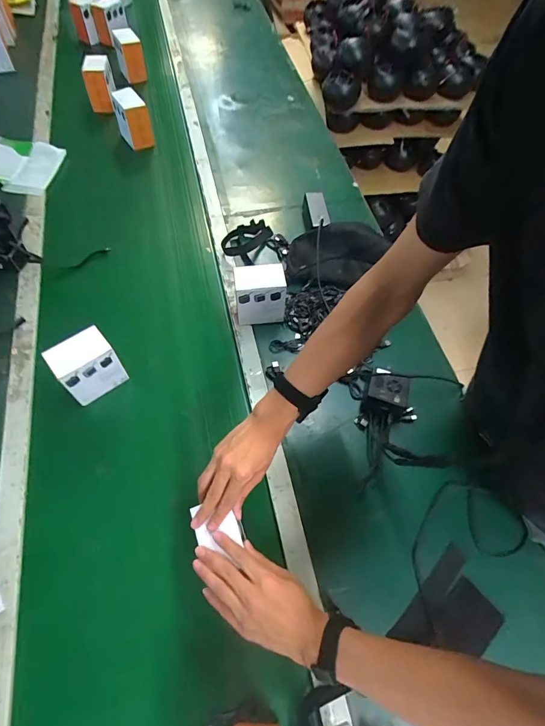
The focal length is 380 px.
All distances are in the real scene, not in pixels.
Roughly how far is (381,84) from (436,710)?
160.5 centimetres

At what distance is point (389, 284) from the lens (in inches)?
17.78

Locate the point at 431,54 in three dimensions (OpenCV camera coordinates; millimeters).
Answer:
(544, -1051, 1324)

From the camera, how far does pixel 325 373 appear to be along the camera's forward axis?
0.50 metres

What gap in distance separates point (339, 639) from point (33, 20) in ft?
7.81

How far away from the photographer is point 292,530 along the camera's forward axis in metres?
0.62

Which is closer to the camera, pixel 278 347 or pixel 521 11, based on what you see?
pixel 521 11

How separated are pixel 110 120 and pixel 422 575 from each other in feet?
4.53

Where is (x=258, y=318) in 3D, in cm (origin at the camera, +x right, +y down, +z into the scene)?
(-2.8, -9.3, 80.7)

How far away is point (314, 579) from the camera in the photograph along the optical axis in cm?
57.5

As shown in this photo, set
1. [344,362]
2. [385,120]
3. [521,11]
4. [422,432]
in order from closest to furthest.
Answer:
[521,11]
[344,362]
[422,432]
[385,120]

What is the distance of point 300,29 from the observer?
5.071 ft

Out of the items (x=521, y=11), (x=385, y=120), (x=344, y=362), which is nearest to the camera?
(x=521, y=11)

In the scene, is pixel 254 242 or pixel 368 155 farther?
pixel 368 155

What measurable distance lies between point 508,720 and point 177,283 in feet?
3.02

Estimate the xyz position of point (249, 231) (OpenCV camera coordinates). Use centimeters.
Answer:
(-5.7, -32.2, 94.7)

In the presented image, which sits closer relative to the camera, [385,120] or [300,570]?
[300,570]

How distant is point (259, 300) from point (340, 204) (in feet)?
1.67

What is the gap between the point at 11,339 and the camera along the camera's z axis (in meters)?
0.77

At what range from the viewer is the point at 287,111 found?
1269 mm

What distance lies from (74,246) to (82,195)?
211 millimetres

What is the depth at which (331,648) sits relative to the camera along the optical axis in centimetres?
41.8

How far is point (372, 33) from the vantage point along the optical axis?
1.28m
